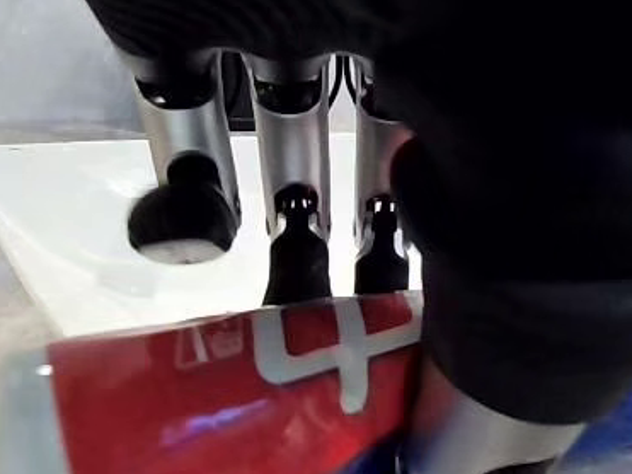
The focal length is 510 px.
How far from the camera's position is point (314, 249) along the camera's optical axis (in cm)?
13.8

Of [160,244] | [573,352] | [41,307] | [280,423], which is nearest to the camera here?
[573,352]

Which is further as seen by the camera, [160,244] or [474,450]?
[160,244]

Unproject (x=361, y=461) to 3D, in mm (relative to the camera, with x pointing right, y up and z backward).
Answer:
(7, -36, -80)

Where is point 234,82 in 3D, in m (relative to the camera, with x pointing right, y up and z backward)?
(-0.067, 0.127, -0.449)

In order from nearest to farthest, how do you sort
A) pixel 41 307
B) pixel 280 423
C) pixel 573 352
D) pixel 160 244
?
pixel 573 352, pixel 280 423, pixel 160 244, pixel 41 307

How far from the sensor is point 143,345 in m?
0.078

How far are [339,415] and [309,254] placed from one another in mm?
63

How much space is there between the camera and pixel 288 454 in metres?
0.074

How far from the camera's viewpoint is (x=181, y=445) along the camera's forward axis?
6.9 cm

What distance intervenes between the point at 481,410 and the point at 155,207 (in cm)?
8.2

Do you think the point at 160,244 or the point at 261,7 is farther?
the point at 160,244

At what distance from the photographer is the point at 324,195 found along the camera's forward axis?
0.482ft

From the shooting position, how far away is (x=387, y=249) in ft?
0.431

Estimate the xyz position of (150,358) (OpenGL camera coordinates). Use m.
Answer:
(-0.024, -0.018, -0.076)

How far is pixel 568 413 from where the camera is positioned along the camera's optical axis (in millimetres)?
62

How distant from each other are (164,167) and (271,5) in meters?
0.059

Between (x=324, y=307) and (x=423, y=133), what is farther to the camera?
(x=324, y=307)

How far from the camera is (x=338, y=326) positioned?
0.279 feet

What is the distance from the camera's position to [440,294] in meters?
0.061
